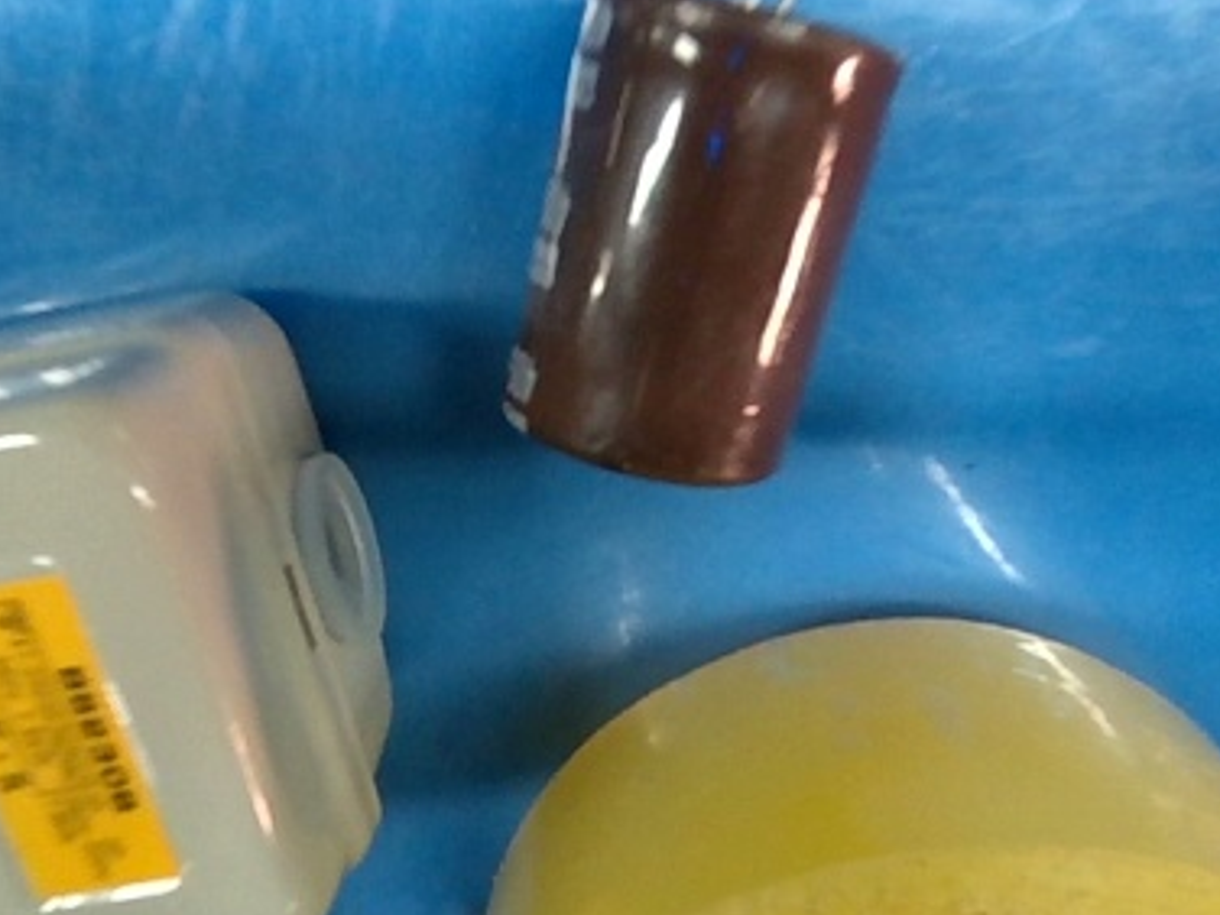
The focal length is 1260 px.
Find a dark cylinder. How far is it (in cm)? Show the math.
Pixel: (721, 121)
Opposite edges: (634, 473), (751, 4)
Size in pixels = sqrt((751 - 634)**2 + (473 - 4)**2) = 483 px
True size ~ 4.3 cm
Depth = focal length * true size / size in pixels = 1260 * 4.3 / 483 = 11.2 cm
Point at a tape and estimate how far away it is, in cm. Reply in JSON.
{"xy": [874, 819], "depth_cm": 11.5}
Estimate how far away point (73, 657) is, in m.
0.11
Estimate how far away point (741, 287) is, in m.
0.12
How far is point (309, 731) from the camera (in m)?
0.13
